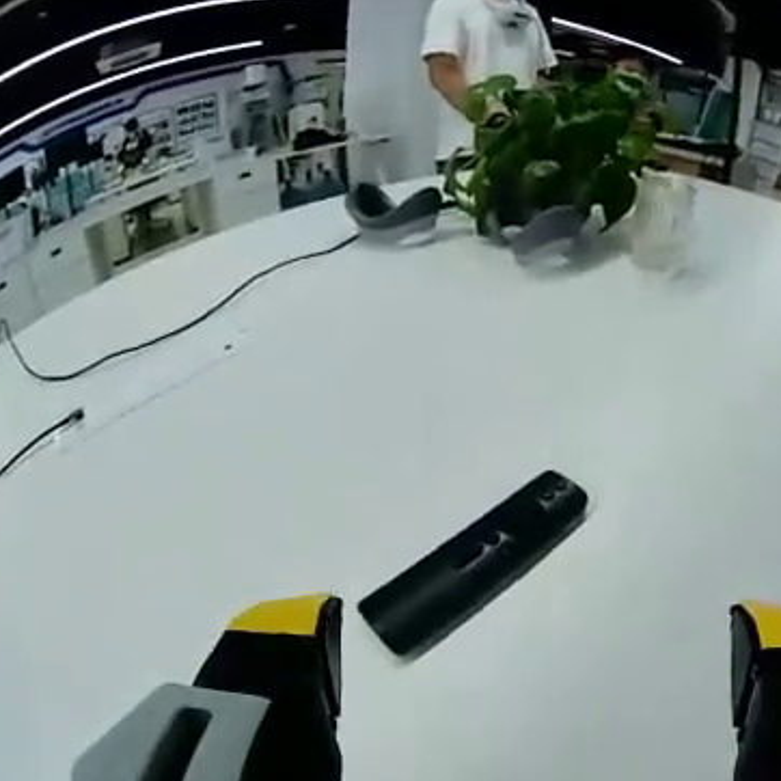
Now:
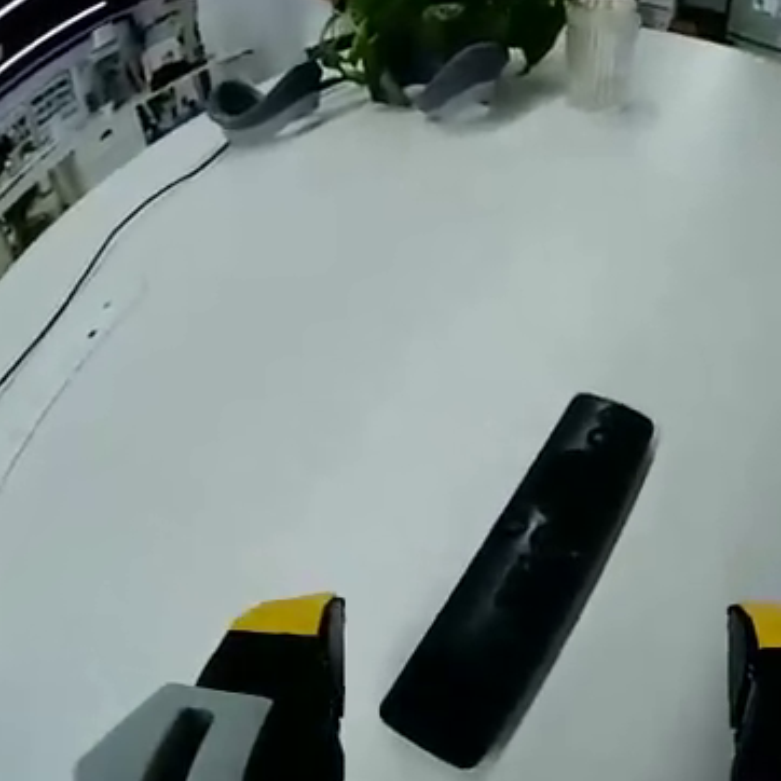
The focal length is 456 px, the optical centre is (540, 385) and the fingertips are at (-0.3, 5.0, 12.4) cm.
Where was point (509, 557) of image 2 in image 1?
[480, 552]
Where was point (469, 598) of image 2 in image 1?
[435, 566]
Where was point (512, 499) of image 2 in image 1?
[481, 520]
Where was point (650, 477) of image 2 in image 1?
[579, 532]
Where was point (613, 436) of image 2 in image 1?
[559, 498]
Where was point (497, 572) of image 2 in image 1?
[465, 556]
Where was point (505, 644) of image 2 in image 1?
[448, 596]
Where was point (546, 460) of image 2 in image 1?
[512, 503]
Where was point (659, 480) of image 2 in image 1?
[584, 535]
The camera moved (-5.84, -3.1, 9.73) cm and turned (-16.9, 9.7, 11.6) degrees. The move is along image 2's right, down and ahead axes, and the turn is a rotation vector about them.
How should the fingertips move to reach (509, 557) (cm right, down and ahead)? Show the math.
Same point in image 1: (480, 552)
Lens distortion: small
Corrected for the turn = (480, 552) rotated by (16.9, -9.7, -11.6) degrees = (426, 430)
Parallax in y = 430 − 557 = -127 px
Pixels from centre = 430 − 385 = 45 px
Depth = (focal length × move down − pixels from centre × move ahead) ÷ parallax = (456 × (-3.1) − 45 × 9.73) ÷ (-127) = (-1413.6 − 437.85) ÷ (-127) = -1851.45 ÷ (-127) = 14.6 cm
Right of the camera ≈ -1.1 cm
Down from the camera ≈ 5.8 cm
From the fingertips = (right, down, depth) − fingertips = (-1.1, 5.8, 14.6) − (-0.3, 5.0, 12.4) = (-0.8, 0.8, 2.2) cm
If I closed now, would that point be between the fingertips? no
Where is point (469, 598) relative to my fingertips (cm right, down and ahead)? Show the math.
Same point in image 1: (435, 566)
Lens distortion: significant, but it mostly cancels in the depth
Corrected for the turn = (435, 566) rotated by (16.9, -9.7, -11.6) degrees = (386, 452)
Parallax in y = 452 − 598 = -146 px
Pixels from centre = 452 − 385 = 67 px
Depth = (focal length × move down − pixels from centre × move ahead) ÷ parallax = (456 × (-3.1) − 67 × 9.73) ÷ (-146) = (-1413.6 − 651.91) ÷ (-146) = -2065.51 ÷ (-146) = 14.1 cm
Right of the camera ≈ -2.4 cm
Down from the camera ≈ 7.2 cm
From the fingertips = (right, down, depth) − fingertips = (-2.4, 7.2, 14.1) − (-0.3, 5.0, 12.4) = (-2.1, 2.2, 1.7) cm
If I closed now, would that point be between the fingertips? no
